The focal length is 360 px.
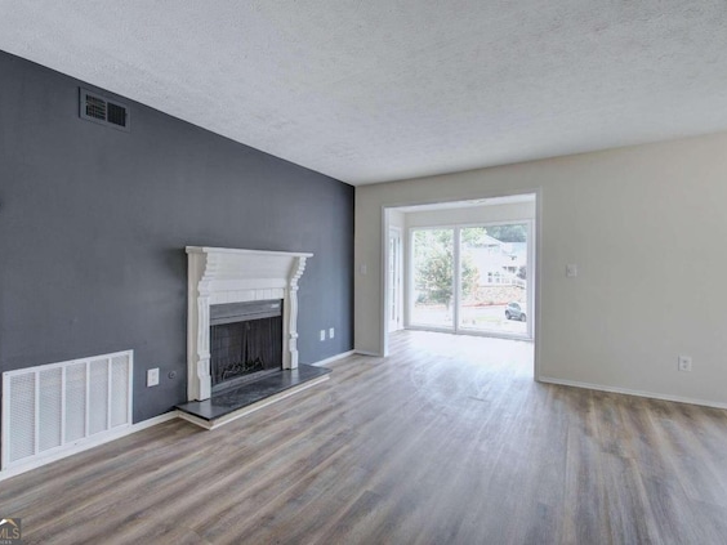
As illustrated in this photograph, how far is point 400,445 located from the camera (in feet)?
8.46

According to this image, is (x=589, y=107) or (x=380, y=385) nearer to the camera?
(x=589, y=107)

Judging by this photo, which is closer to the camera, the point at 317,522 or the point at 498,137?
the point at 317,522

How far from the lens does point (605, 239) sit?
3810 millimetres

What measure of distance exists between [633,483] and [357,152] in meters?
3.47

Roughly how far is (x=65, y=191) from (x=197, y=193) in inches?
38.9

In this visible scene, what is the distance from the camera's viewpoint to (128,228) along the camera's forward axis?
8.69ft

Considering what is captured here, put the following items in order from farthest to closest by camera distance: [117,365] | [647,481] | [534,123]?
1. [534,123]
2. [117,365]
3. [647,481]

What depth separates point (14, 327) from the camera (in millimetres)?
2087

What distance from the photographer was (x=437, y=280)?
284 inches

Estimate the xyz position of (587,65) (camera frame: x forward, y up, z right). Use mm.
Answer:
(2224, 1270, 1363)

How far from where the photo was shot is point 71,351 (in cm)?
234

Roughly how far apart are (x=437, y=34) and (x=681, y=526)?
9.13ft

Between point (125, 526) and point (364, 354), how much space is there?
3.72 meters

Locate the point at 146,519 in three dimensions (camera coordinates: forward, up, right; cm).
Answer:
(176, -124, -109)

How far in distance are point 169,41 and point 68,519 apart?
257 cm

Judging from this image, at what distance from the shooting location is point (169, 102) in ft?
8.87

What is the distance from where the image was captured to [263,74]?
7.60 feet

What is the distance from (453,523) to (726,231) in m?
3.61

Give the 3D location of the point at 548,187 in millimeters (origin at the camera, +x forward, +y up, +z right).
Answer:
(4077, 958, 2071)

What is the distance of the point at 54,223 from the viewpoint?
7.44 ft

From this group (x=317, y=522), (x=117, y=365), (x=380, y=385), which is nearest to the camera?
(x=317, y=522)

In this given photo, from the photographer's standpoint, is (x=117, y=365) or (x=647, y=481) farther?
(x=117, y=365)
